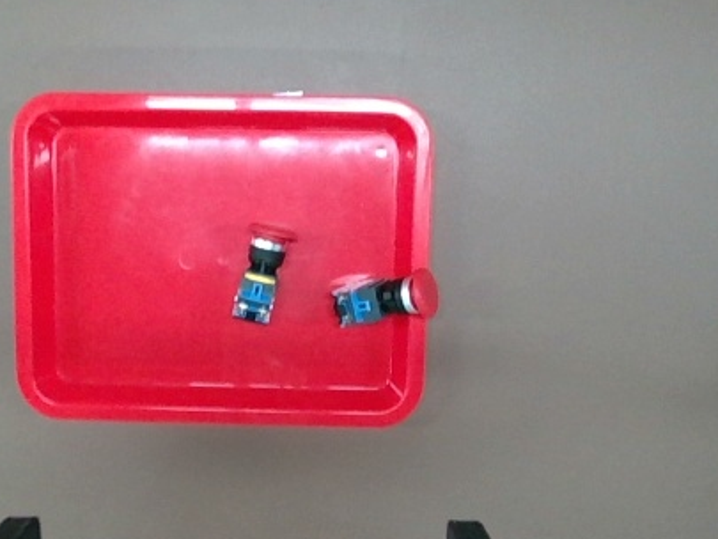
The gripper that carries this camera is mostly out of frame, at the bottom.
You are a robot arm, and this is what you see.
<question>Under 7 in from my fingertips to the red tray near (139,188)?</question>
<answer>no</answer>
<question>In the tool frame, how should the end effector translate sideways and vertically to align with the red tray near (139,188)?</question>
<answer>4.6 in left, 3.9 in up</answer>
